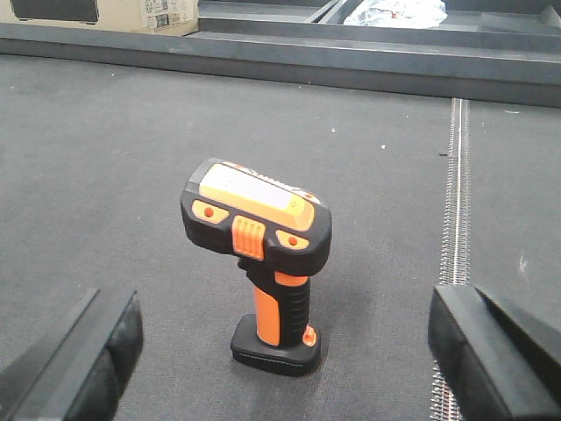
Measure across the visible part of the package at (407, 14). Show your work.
Actual size: about 32.8 cm
Edges: (350, 14), (446, 14)
Apparent size = 446 - 350 = 96 px
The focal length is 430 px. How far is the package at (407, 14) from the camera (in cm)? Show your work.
Distance from the camera = focal length * actual size / apparent size = 430 * 32.8 / 96 = 146.9 cm
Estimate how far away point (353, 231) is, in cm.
53.2
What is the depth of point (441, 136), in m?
0.71
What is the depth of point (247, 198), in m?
0.30
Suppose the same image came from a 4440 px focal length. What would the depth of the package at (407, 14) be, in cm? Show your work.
Distance from the camera = focal length * actual size / apparent size = 4440 * 32.8 / 96 = 1517.0 cm
